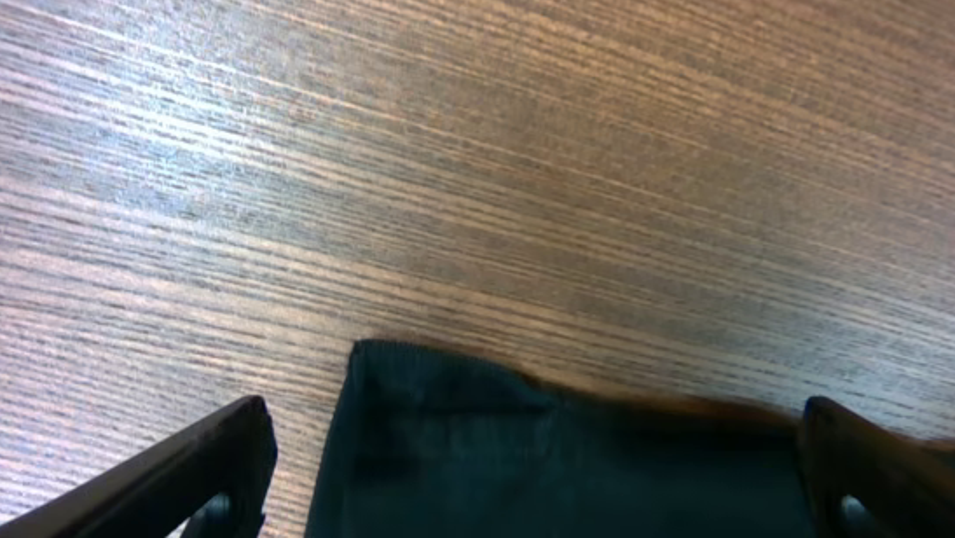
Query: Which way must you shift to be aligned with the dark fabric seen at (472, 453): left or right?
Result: left
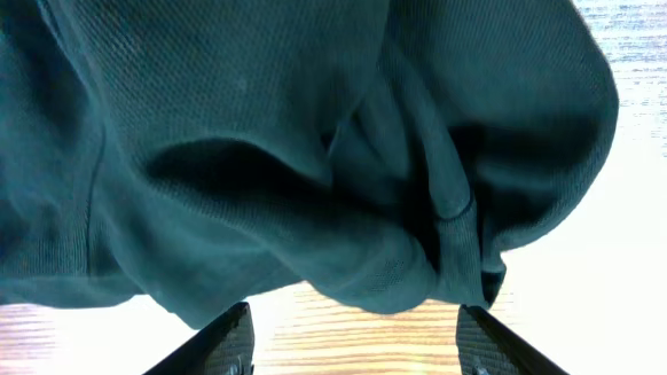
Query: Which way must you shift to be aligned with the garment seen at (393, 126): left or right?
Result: right
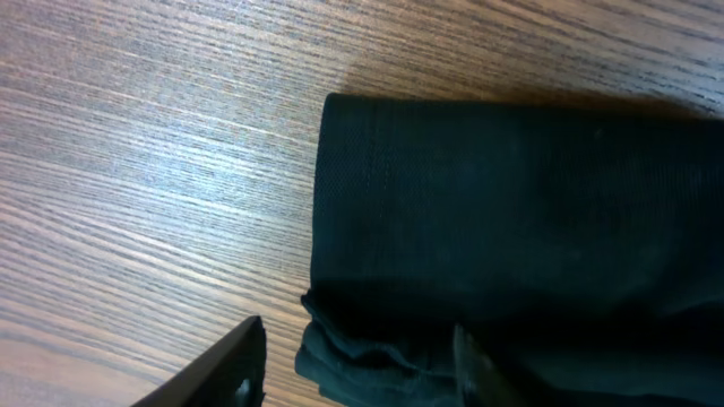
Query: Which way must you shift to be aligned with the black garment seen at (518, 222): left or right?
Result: right
